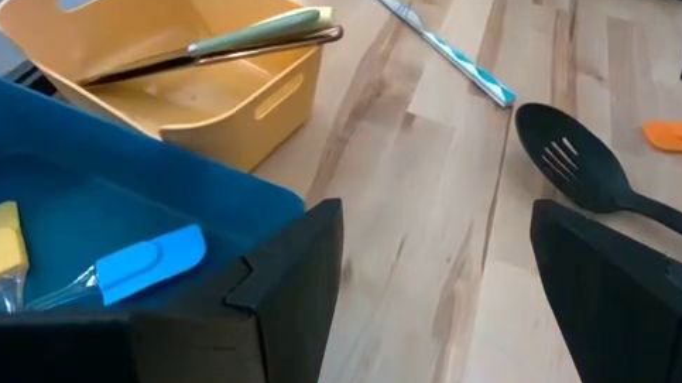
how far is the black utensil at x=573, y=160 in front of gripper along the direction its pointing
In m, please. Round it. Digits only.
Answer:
0.23
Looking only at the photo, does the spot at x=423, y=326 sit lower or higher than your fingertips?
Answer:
lower
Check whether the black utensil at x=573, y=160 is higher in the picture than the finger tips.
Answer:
yes
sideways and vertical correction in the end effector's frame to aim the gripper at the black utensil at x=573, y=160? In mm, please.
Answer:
right by 126 / down by 82
